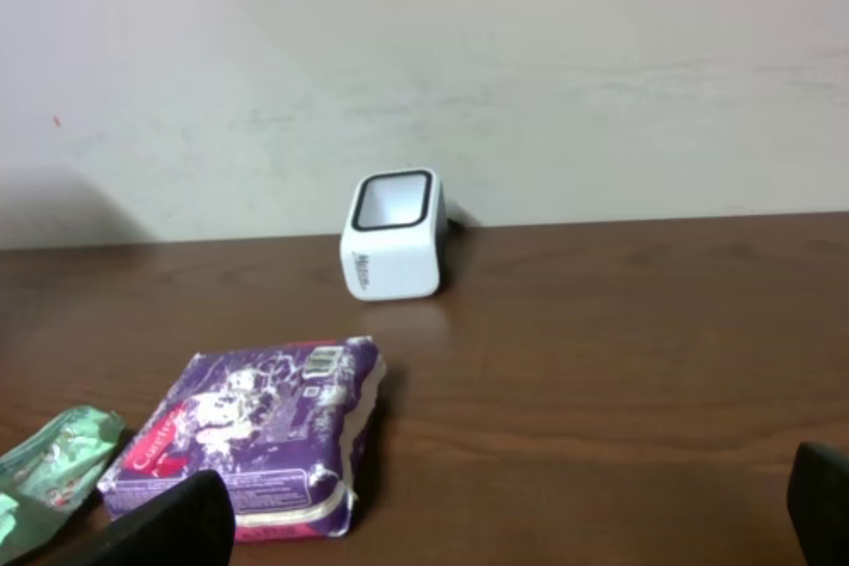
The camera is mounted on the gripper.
Input: If the robot picked up the purple pack at x=263, y=415, would it need to carry it left or right to reach the white barcode scanner at x=394, y=229? Answer in JSON.
Output: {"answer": "right"}
Input: Answer farther or closer: relative to the camera, which way must the purple pack at x=263, y=415 move to reach the white barcode scanner at x=394, y=229? Answer in JSON.
Output: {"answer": "farther"}
Input: On the screen, which way vertically is the white barcode scanner at x=394, y=229 from the purple pack at x=263, y=415? Up or down? Answer in JSON.
Output: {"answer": "up"}
